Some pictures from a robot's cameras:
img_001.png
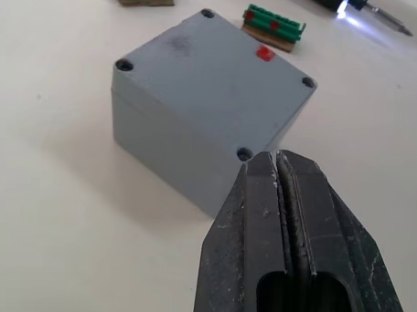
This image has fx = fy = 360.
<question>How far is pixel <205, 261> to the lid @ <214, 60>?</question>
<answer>Close to 12.9 cm.</answer>
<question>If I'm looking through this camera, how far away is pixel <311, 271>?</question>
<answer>Close to 5.9 cm.</answer>
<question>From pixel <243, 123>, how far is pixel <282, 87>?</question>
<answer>About 3.3 cm, straight-line.</answer>
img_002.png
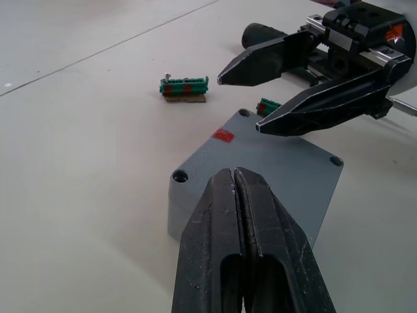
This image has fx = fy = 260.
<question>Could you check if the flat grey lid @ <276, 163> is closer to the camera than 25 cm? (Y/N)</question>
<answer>Y</answer>
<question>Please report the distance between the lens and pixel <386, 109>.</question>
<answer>Close to 15.3 cm.</answer>
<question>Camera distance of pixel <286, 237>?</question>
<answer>About 6.2 cm.</answer>
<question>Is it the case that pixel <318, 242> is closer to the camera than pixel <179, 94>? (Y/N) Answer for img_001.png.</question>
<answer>Y</answer>
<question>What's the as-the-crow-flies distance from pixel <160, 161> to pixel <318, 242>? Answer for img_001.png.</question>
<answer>Best guess: 13.1 cm.</answer>
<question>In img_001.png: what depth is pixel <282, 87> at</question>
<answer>It's 17.4 cm away.</answer>
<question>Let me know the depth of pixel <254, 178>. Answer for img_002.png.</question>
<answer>8.2 cm.</answer>
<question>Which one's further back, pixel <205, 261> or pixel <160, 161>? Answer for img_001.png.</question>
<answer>Pixel <160, 161> is more distant.</answer>
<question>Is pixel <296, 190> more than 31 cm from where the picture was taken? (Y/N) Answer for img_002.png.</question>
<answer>N</answer>
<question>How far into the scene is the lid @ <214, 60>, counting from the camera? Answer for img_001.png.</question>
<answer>Around 17.5 cm.</answer>
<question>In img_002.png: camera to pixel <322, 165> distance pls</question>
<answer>Somewhere near 14.6 cm.</answer>
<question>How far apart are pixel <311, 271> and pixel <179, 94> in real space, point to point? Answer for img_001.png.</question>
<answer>It comes to 11.4 cm.</answer>
